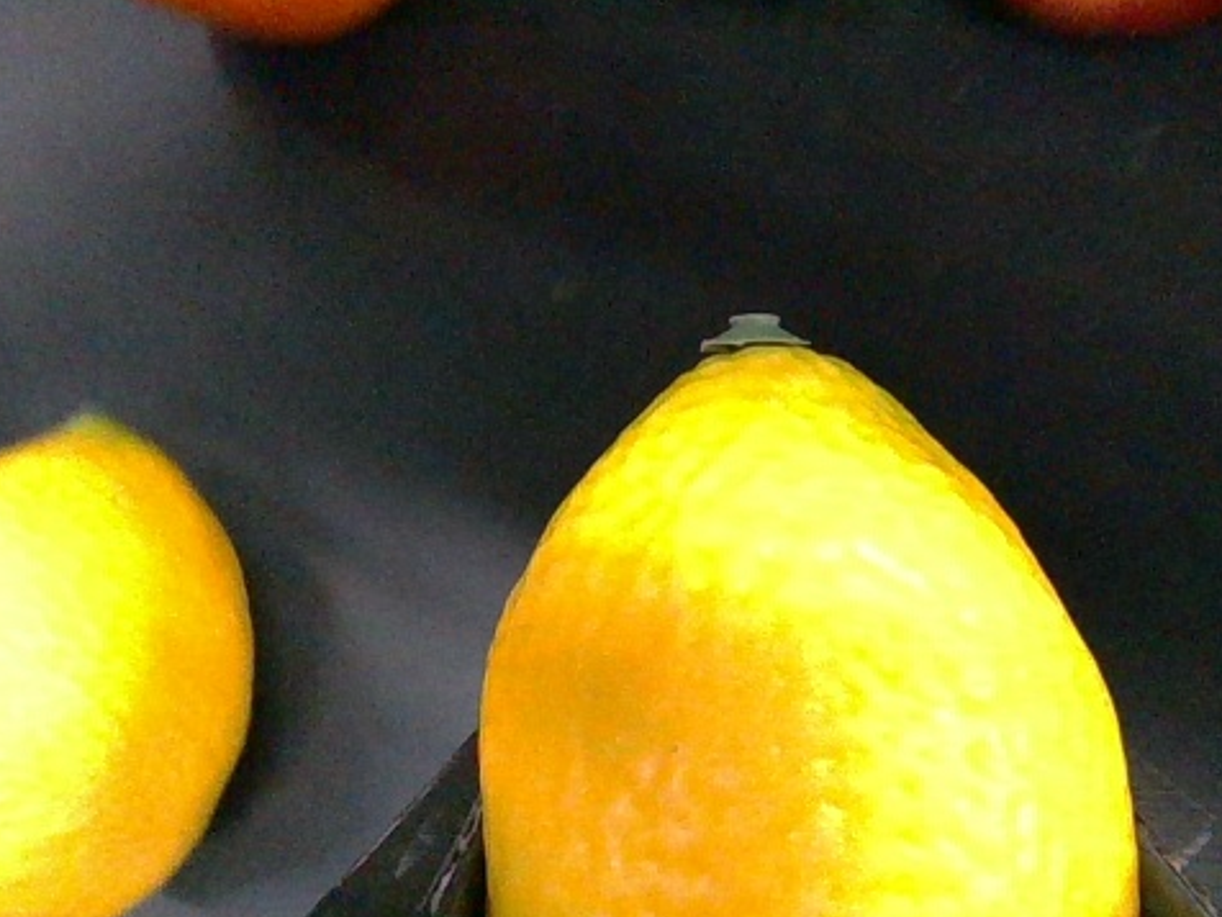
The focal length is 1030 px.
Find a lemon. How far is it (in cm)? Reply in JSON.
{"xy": [815, 766], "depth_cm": 6.6}
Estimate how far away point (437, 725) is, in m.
0.216
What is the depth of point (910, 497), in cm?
7.4
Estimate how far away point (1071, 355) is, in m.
0.246
